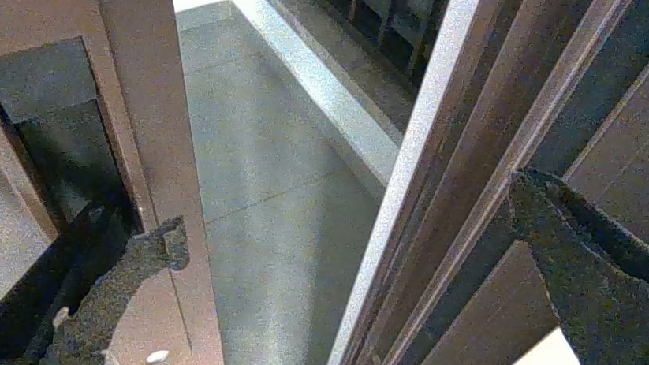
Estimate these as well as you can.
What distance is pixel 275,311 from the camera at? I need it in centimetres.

116.2cm

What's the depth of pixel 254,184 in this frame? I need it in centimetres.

134.7cm

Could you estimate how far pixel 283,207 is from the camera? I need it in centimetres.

131.9cm

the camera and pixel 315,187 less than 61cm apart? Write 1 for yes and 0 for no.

0

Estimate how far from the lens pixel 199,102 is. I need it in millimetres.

1484mm

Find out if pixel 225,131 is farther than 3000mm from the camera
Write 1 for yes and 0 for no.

0

